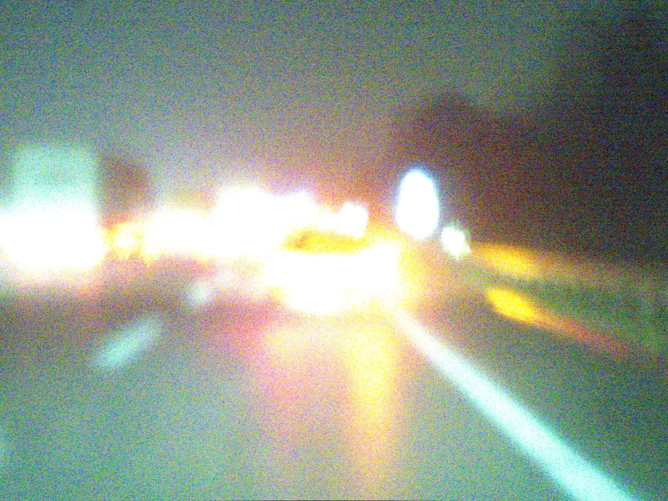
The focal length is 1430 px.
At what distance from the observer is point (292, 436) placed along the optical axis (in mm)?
10273

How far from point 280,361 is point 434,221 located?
6467 cm

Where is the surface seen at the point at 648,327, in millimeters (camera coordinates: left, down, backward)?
(-4324, 1043, -19719)

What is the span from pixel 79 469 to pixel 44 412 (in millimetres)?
2729

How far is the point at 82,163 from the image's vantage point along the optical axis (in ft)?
145

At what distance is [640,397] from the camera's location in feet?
41.9

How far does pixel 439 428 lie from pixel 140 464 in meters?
2.73

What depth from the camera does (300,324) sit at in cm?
2028

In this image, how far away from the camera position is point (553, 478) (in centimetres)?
904

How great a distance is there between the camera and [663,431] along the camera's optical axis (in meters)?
11.0

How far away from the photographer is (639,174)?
1776cm

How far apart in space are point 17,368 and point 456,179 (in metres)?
65.5

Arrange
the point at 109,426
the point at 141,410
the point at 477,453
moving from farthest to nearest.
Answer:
the point at 141,410 > the point at 109,426 > the point at 477,453

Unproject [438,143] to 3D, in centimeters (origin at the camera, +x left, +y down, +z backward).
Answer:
(-581, -592, -7965)

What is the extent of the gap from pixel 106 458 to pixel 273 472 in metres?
1.13

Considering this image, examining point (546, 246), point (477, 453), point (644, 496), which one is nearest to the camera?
point (644, 496)

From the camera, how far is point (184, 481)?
8448mm

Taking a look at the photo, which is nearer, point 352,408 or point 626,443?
point 626,443

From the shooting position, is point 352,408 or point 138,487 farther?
point 352,408

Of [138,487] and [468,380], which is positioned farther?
[468,380]

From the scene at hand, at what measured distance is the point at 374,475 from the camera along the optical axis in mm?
8757

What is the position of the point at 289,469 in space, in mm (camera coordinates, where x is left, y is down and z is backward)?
(276, 1359, -8965)

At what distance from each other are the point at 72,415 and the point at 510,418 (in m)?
3.48
